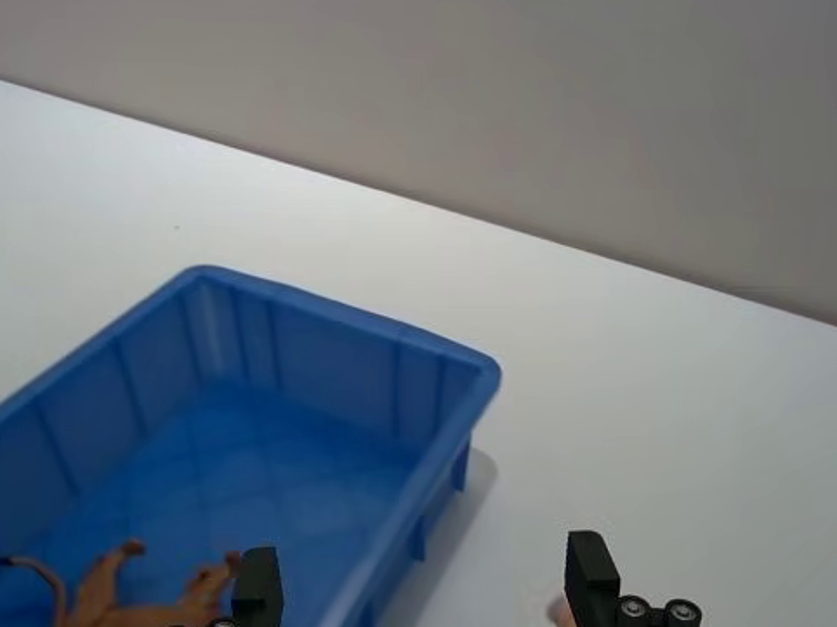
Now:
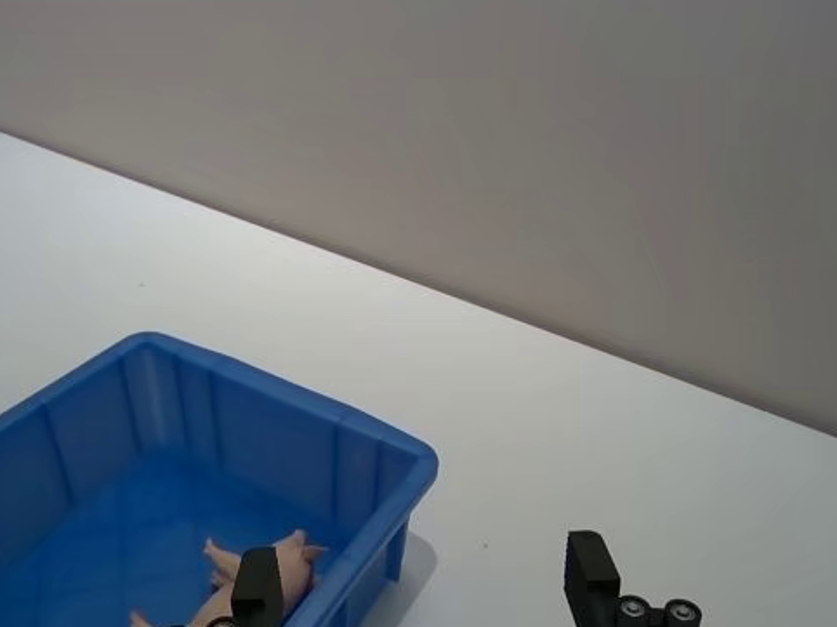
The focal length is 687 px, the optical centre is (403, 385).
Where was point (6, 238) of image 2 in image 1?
[37, 189]
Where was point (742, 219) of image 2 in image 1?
[784, 123]
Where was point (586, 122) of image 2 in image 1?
[621, 31]
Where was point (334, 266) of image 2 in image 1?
[365, 199]
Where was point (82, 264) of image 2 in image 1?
[116, 210]
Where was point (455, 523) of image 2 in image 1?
[512, 437]
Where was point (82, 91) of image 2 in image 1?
[96, 35]
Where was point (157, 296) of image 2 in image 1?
[194, 237]
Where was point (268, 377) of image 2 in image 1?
[326, 302]
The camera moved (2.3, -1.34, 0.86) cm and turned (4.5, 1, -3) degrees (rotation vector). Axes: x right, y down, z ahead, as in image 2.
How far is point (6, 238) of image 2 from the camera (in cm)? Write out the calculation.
In image 1: (37, 189)
Lens distortion: small
Without the rotation = (37, 189) rotated by (-4.5, -1, 3) degrees = (38, 226)
Disparity in x = 38 - 6 = 32 px
Pixels from centre = 38 - 403 = -365 px
Depth = (focal length * move right - pixels from centre * move ahead) / disparity = (687 * 2.3 - (-365) * 0.86) / 32 = (1580.1 - (-313.9)) / 32 = 1894 / 32 = 59.2 cm
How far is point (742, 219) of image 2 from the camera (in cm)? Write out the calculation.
In image 1: (784, 123)
Lens distortion: small
Without the rotation = (784, 123) rotated by (-4.5, -1, 3) degrees = (771, 204)
Disparity in x = 771 - 742 = 29 px
Pixels from centre = 771 - 403 = 368 px
Depth = (focal length * move right - pixels from centre * move ahead) / disparity = (687 * 2.3 - 368 * 0.86) / 29 = (1580.1 - 316.48) / 29 = 1263.62 / 29 = 43.6 cm
